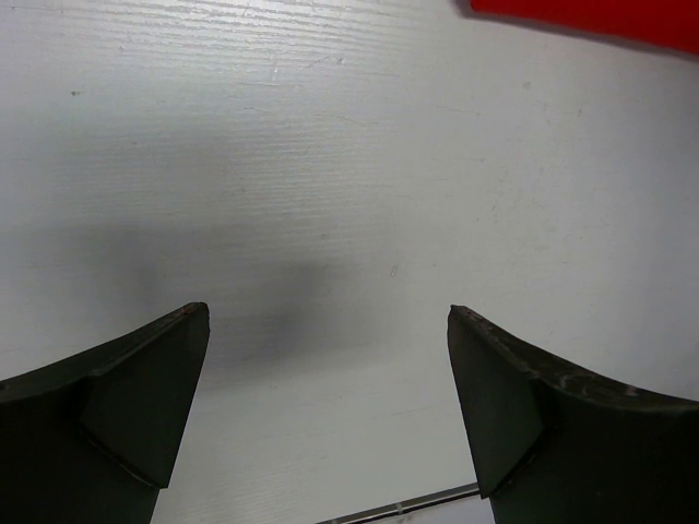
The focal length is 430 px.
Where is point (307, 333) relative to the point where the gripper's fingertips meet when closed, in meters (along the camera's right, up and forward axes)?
(-0.014, -0.022, 0.096)

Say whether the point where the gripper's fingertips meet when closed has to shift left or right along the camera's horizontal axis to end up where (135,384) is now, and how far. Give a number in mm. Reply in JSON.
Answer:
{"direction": "left", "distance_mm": 43}

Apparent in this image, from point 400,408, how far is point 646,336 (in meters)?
0.22

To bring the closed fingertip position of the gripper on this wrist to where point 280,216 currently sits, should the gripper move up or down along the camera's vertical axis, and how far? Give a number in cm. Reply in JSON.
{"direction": "up", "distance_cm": 4.1}

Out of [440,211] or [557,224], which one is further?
[557,224]

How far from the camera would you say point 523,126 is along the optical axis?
23.4 centimetres

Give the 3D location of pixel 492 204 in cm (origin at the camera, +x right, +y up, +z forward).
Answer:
(8.8, 3.6, 24.8)

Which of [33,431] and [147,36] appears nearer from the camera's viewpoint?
[33,431]

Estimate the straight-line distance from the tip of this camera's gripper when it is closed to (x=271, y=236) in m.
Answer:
0.08

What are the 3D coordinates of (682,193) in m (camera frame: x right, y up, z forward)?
(0.234, 0.050, 0.290)

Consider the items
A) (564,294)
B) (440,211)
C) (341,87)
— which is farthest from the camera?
(564,294)

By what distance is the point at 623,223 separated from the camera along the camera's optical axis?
0.935 feet

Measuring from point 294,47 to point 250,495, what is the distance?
0.884 feet

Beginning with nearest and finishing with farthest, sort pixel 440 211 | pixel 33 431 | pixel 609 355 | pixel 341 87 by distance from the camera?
pixel 33 431 < pixel 341 87 < pixel 440 211 < pixel 609 355

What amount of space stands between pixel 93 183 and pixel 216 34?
8.2cm

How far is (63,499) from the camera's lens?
77mm

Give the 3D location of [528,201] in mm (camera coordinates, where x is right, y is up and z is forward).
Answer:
(111, 39, 255)

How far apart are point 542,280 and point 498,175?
86mm

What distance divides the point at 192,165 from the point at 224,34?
0.06m

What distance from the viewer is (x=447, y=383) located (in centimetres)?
29.6

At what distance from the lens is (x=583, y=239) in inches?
11.04

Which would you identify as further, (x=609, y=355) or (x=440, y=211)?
(x=609, y=355)

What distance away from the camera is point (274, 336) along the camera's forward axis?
0.788ft

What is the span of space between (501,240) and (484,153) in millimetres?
57

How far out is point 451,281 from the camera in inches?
10.29

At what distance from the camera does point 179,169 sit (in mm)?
191

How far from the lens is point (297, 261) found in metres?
0.23
